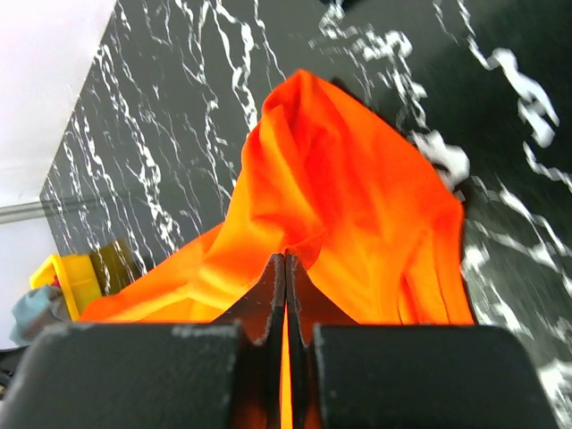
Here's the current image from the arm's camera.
In camera coordinates, the point at [515, 197] has a depth of 19 centimeters.
In camera coordinates, the point at [494, 120] has a depth of 19 centimeters.
In camera coordinates, the point at [141, 361] has a depth of 3 centimeters.
In camera coordinates, the point at [200, 147] has a depth of 37 centimeters.
